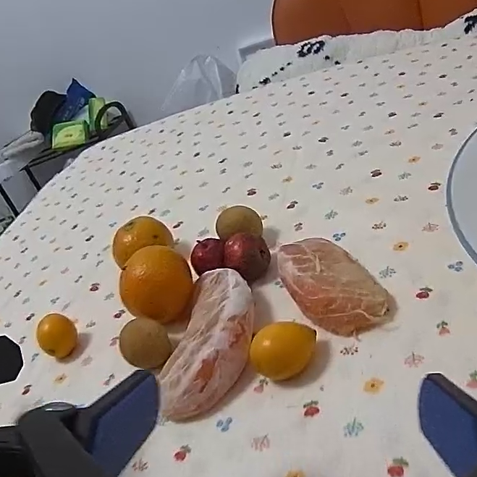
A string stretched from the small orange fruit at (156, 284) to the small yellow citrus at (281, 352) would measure 8.3 centimetres.
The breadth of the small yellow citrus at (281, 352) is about 2.4 centimetres.
